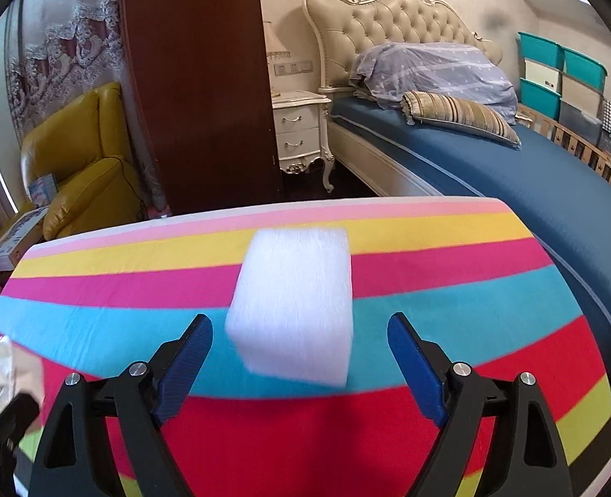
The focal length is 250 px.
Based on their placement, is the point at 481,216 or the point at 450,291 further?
the point at 481,216

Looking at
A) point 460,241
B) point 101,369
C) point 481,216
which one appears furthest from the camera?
point 481,216

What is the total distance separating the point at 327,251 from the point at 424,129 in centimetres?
102.2

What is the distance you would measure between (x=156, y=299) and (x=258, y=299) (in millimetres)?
131

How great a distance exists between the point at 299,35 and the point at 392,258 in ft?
5.681

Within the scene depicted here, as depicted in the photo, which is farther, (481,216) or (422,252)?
(481,216)

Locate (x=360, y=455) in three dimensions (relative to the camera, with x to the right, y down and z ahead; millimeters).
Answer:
(29, 107, 97)

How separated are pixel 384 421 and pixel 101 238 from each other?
1.200 feet

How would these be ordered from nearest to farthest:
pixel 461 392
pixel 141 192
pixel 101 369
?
pixel 461 392, pixel 101 369, pixel 141 192

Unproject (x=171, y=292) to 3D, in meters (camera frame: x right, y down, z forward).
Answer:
(-0.111, 0.036, 0.188)

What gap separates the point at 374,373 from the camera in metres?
0.132

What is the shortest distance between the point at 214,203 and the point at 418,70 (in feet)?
4.299

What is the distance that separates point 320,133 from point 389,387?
1.470 m

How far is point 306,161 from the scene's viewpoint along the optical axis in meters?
1.465

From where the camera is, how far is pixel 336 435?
0.353 feet

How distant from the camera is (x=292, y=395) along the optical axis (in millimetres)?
127

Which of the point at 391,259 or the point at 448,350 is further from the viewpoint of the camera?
the point at 391,259

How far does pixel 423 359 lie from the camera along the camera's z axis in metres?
0.078

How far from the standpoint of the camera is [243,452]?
10.1cm

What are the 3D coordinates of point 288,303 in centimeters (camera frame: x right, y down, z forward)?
(-0.7, 2.2, 10.2)

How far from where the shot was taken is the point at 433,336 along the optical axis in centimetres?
14.5

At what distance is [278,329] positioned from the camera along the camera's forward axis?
3.87 inches

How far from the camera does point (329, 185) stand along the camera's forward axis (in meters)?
1.588
